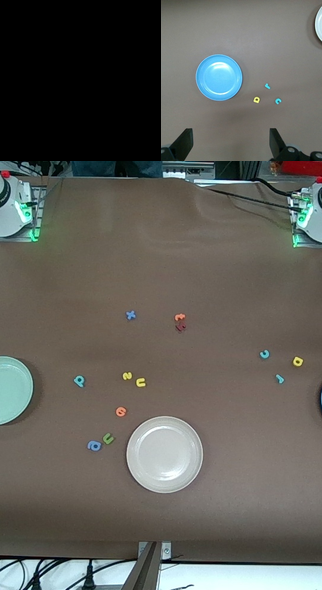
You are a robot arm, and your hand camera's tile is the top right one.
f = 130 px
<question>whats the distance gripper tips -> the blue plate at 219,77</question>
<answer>42.4 cm</answer>
